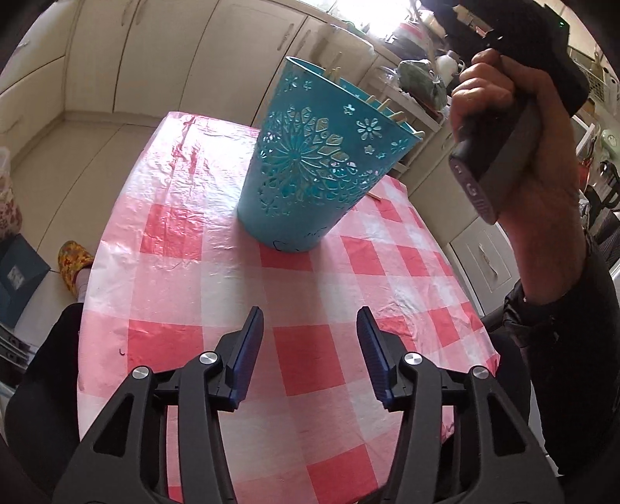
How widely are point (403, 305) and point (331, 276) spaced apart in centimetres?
10.7

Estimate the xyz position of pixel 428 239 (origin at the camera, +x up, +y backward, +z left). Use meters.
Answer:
(0.026, -0.436, -0.242)

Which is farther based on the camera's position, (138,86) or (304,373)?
(138,86)

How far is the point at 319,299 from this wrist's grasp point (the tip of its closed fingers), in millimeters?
95

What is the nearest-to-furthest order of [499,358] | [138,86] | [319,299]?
1. [319,299]
2. [499,358]
3. [138,86]

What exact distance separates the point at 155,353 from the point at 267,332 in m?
0.09

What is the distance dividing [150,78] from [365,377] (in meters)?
1.27

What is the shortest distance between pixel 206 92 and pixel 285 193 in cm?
102.3

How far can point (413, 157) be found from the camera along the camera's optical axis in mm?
1048

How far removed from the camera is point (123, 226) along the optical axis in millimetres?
157

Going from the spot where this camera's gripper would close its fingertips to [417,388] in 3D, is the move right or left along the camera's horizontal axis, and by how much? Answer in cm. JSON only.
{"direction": "right", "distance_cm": 3.4}

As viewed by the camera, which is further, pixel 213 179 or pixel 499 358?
pixel 499 358

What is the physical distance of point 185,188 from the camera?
22.0 cm

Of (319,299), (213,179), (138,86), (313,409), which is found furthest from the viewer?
(138,86)

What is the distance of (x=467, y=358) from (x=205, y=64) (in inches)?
49.19

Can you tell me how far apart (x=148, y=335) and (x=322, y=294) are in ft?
0.53

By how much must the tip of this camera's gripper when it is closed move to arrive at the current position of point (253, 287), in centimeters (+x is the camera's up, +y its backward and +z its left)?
(0.5, -6.7, 4.6)

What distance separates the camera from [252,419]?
12.8 cm

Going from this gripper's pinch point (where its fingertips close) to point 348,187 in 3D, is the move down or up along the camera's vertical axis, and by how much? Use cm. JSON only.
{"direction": "up", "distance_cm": 8.4}

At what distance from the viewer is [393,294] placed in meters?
0.28

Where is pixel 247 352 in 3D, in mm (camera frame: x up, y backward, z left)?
(-40, -87, 24)

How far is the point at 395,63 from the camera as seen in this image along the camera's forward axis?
811 millimetres

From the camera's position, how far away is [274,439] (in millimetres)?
124

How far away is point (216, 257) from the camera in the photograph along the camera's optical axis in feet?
0.64

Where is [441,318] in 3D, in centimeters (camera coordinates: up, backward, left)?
(-9.6, -29.8, -19.3)

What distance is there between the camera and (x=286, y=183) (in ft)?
0.58
